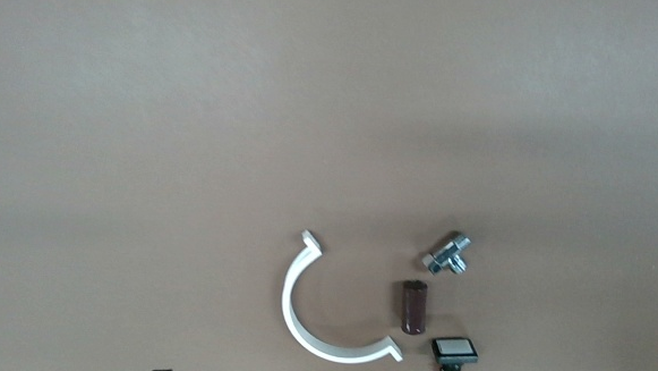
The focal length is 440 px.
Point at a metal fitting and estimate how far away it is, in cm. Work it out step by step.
Position in the image: (447, 259)
Edge pixels: (432, 273), (470, 242)
Size in pixels = sqrt((470 - 432)**2 + (273 - 242)**2) = 49 px
Physical size ~ 5.6 cm
Depth = focal length * physical size / size in pixels = 440 * 5.6 / 49 = 50.3 cm
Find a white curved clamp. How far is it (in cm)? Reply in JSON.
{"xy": [369, 353], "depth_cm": 55.2}
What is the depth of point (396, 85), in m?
0.471
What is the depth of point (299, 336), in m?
0.536
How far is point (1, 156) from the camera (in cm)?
48.3
